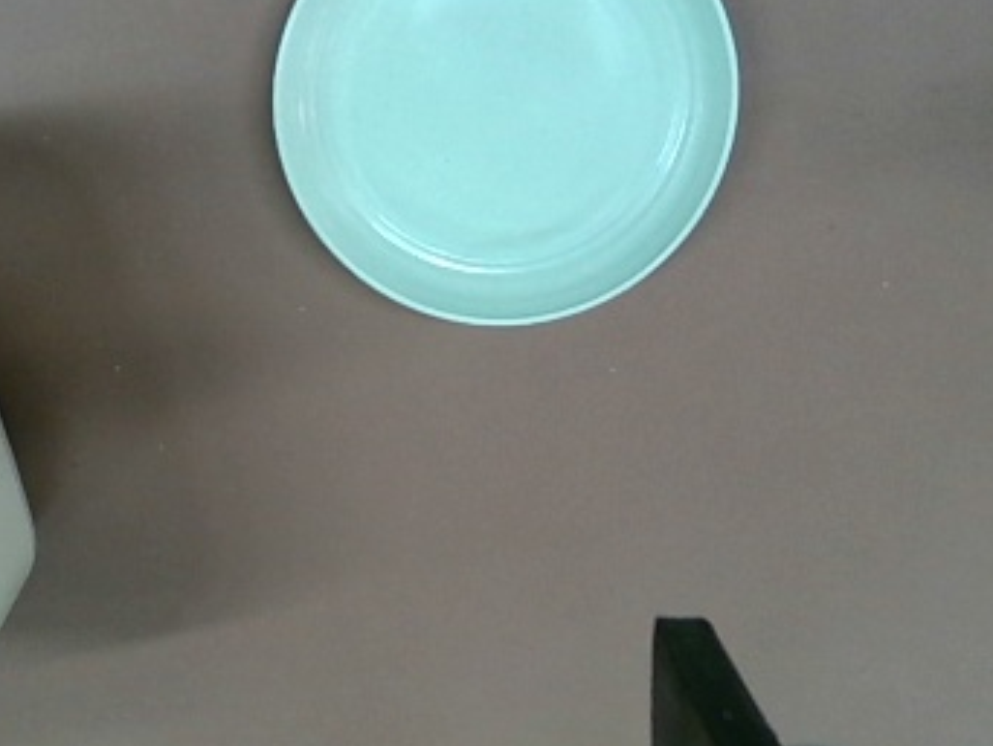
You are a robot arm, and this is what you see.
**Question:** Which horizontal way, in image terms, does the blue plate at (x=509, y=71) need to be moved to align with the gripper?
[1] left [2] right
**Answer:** 1

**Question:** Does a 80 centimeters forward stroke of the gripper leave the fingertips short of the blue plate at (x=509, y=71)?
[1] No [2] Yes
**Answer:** 1

